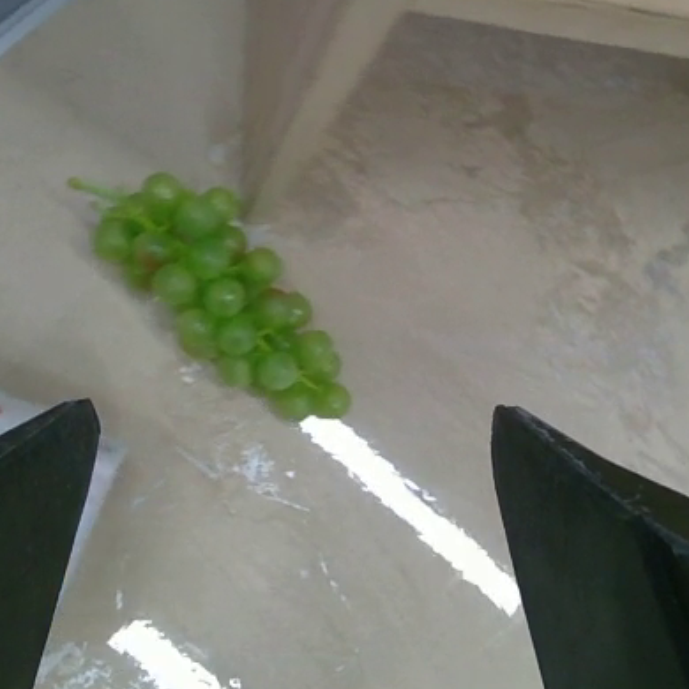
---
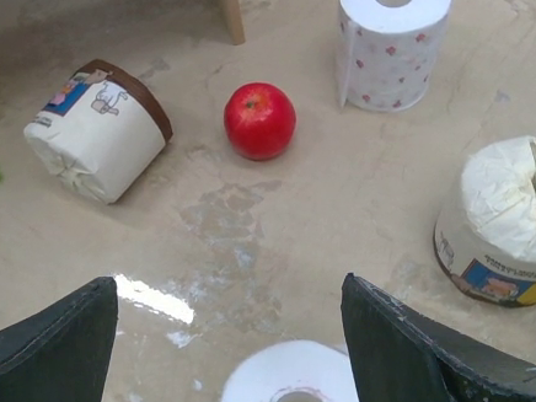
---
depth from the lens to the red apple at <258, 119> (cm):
49
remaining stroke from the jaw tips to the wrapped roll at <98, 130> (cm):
30
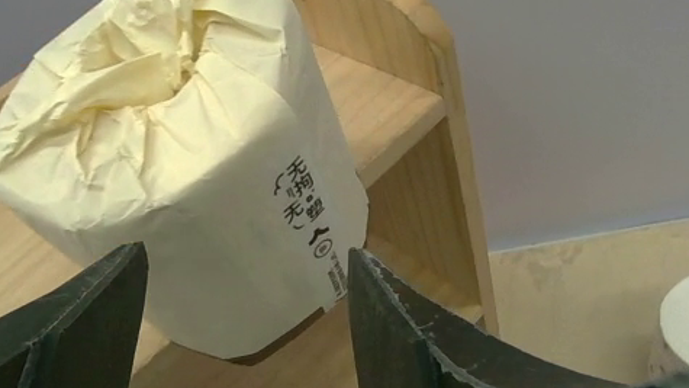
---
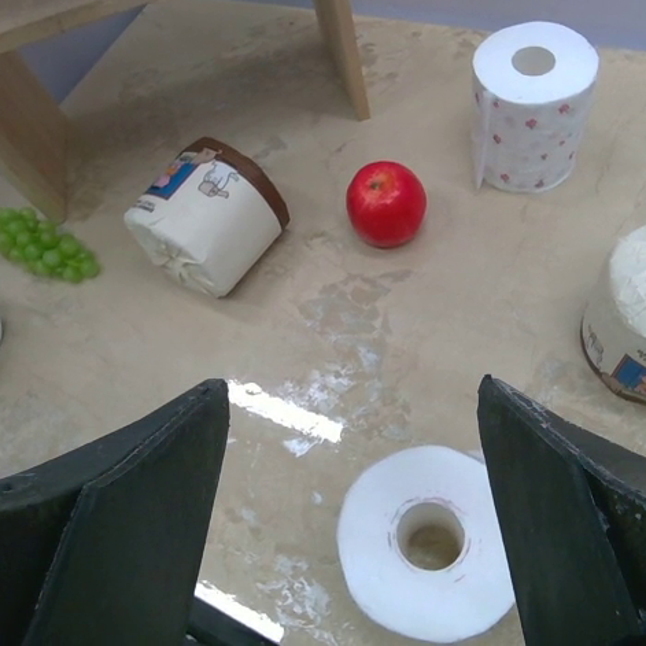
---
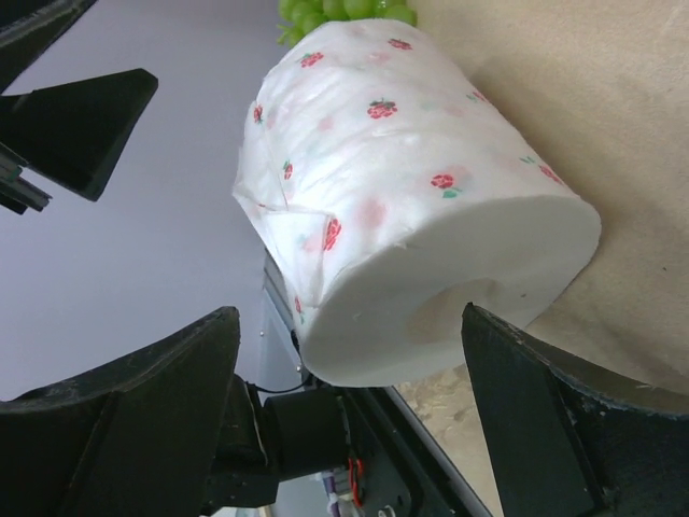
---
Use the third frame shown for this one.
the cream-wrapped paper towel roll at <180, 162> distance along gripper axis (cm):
2
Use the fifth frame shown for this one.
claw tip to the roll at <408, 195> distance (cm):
5
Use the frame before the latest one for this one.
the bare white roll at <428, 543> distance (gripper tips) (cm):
22
